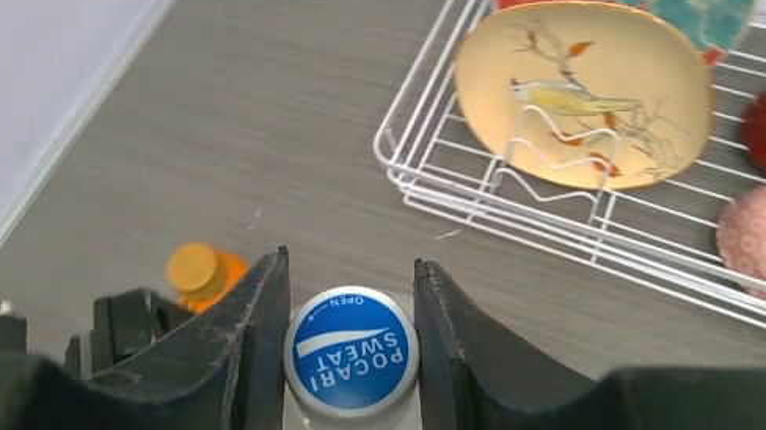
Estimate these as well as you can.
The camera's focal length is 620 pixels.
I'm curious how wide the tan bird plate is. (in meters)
0.19 m
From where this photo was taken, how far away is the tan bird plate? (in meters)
0.47 m
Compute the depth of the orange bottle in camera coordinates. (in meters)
0.45 m
